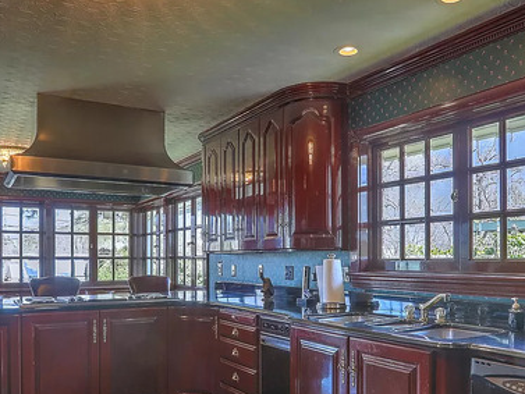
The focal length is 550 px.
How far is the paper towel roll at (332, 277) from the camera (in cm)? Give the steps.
Opposite edges: (328, 256), (333, 304)
Actual size ≈ 28.6 cm
Size in the image = sqrt((333 - 328)^2 + (304 - 256)^2) = 48 px
Depth = focal length * actual size / size in the image = 550 * 28.6 / 48 = 327.7 cm
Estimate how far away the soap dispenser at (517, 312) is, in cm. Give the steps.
Opposite edges: (515, 297), (517, 331)
Actual size ≈ 15.0 cm
Size in the image = sqrt((517 - 515)^2 + (331 - 297)^2) = 34 px
Depth = focal length * actual size / size in the image = 550 * 15.0 / 34 = 242.6 cm
